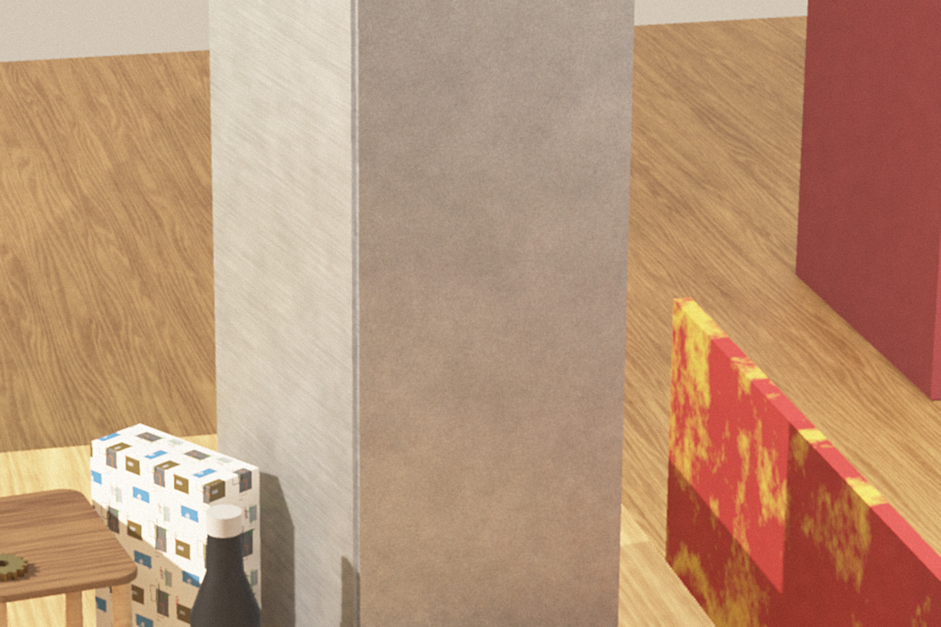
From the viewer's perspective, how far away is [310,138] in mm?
2624

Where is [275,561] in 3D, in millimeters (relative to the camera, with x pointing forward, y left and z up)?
(2840, 173, -221)

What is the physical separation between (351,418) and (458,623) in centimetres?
22.1

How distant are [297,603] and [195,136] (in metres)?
3.962

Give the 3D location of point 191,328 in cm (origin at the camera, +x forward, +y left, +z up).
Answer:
(558.6, 48.7, -2.7)

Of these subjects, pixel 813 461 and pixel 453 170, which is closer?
pixel 453 170

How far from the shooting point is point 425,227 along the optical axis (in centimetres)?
259.1

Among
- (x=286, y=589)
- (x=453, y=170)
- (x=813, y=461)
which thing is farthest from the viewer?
(x=813, y=461)

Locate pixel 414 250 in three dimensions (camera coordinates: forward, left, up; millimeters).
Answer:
(2593, 46, 51)

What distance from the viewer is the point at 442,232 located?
2599mm

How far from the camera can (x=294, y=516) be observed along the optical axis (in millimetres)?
2781

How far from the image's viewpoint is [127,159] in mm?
6537

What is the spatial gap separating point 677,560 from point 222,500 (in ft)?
3.064

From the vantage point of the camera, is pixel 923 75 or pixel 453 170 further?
pixel 923 75

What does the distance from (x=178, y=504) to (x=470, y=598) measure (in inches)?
10.79

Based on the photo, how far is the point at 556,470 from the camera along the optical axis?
271.9cm

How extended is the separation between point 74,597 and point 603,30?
0.728 metres

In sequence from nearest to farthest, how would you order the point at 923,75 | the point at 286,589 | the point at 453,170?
the point at 453,170 → the point at 286,589 → the point at 923,75

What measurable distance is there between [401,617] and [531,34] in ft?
1.667

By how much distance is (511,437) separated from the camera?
2.689 meters

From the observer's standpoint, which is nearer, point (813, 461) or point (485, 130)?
point (485, 130)

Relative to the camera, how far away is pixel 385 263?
2585 mm

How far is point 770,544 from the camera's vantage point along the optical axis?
3.265 m
